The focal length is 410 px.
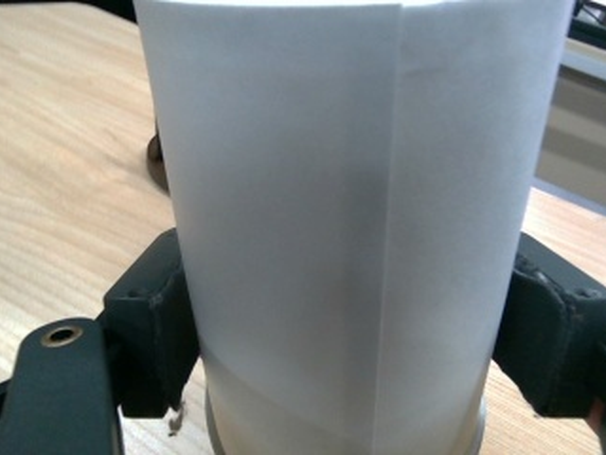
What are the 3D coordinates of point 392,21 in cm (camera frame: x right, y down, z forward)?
(0.9, -2.0, 4.0)

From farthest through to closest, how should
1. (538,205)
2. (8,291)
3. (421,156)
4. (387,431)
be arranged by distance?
(538,205)
(8,291)
(387,431)
(421,156)

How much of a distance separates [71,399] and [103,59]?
18.09 inches

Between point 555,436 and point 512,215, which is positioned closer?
point 512,215

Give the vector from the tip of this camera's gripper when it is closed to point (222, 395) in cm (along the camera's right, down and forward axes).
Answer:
(-2.5, 2.5, -3.6)

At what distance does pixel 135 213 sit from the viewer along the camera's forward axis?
0.251 m

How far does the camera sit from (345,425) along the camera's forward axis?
0.066m

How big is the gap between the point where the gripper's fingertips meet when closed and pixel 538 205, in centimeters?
37.8

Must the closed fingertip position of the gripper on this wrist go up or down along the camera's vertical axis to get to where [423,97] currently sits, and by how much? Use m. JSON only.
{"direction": "up", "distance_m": 0.020}

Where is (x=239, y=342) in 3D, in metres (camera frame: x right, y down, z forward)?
(-0.010, 0.018, 0.065)

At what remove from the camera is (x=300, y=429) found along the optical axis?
0.222ft

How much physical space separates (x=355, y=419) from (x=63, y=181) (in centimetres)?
25.7

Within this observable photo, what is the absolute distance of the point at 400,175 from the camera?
0.047m

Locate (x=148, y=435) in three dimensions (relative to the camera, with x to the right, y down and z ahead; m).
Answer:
(-0.058, 0.078, 0.153)

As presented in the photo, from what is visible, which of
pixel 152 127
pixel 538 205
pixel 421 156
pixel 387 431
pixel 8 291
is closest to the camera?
pixel 421 156

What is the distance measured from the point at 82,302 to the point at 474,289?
0.608ft

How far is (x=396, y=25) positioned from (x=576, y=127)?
1.602 m

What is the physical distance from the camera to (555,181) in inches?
56.16

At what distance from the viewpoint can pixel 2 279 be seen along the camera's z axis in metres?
0.191

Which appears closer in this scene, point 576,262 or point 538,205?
point 576,262

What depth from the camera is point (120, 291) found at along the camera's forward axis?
6.9 centimetres

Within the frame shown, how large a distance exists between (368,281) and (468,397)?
0.038m

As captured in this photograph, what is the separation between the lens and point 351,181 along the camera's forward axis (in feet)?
0.153

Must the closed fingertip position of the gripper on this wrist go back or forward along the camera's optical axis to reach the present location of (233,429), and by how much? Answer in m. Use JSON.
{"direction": "back", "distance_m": 0.034}

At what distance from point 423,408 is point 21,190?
25.9cm

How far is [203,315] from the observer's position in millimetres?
71

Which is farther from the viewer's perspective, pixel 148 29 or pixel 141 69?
pixel 141 69
